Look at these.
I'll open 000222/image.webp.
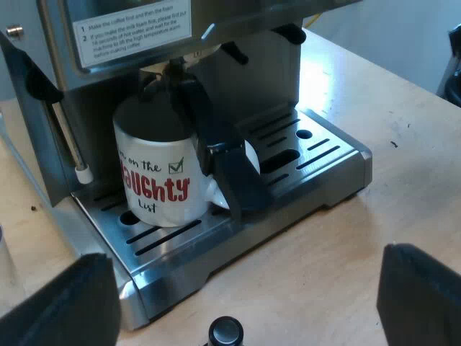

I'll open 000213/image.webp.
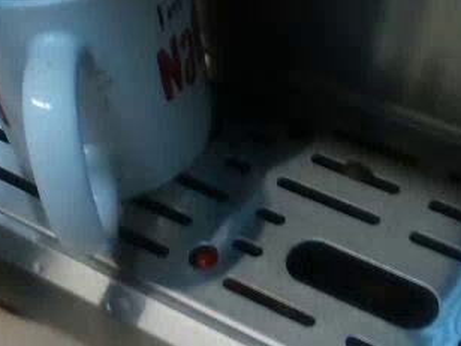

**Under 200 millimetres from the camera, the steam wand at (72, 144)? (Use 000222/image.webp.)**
no

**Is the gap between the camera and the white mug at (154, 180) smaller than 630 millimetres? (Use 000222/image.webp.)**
yes

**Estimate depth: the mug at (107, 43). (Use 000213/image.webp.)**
The range from the camera to the mug at (107, 43) is 292 millimetres.

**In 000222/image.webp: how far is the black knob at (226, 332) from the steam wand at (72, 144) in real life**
distance from the steam wand at (72, 144) to the black knob at (226, 332) is roughly 196 millimetres

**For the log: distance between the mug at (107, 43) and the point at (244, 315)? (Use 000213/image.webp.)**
Measured in 3D, the distance from the mug at (107, 43) to the point at (244, 315) is 101 millimetres.

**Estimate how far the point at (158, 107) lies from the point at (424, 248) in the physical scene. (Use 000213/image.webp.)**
Straight-line distance, the point at (424, 248) to the point at (158, 107): 107 millimetres.

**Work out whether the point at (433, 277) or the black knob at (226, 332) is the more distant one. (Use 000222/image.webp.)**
Of the point at (433, 277) and the black knob at (226, 332), the one farther from the camera is the black knob at (226, 332).

